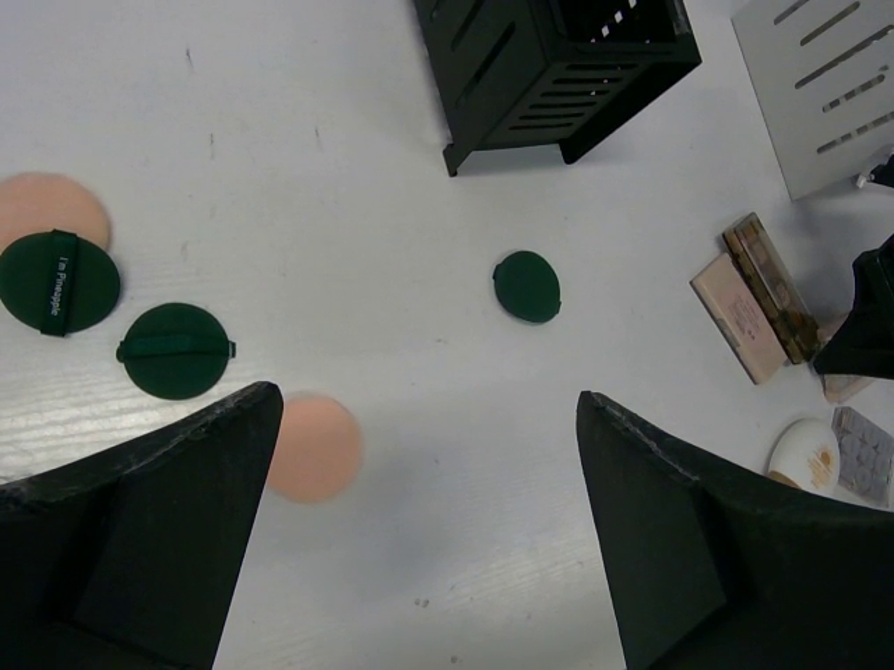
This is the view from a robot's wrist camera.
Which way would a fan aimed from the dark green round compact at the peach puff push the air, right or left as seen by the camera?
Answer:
left
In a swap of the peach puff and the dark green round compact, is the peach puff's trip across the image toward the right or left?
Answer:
right
